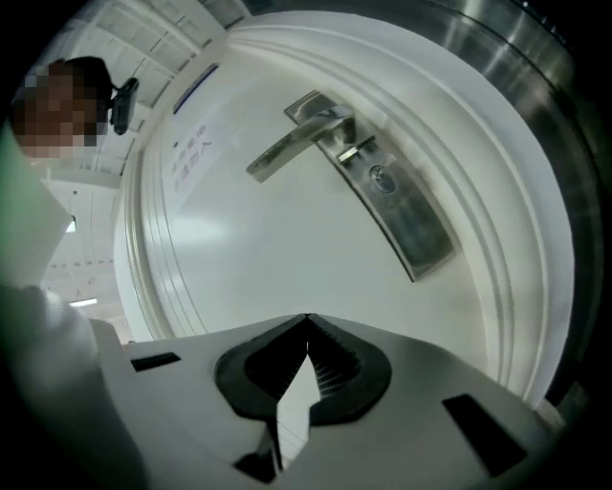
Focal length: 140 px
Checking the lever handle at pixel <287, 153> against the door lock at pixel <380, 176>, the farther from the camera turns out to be the door lock.
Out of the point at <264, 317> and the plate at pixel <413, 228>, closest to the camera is the plate at pixel <413, 228>.
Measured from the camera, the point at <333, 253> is 19 cm away.
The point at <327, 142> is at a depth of 17 cm.
